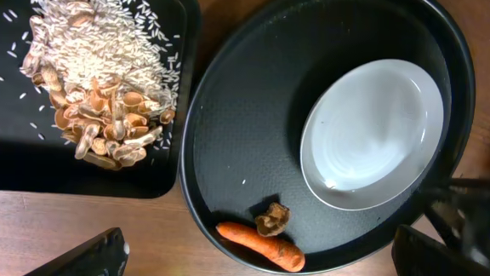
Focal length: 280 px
Lining my fingers up with the tray seen at <31, 163> takes a sideways move of 210 mm to the left.
Moving straight along its axis, the tool tip reaches the level of the tray seen at <31, 163> after 146 mm.
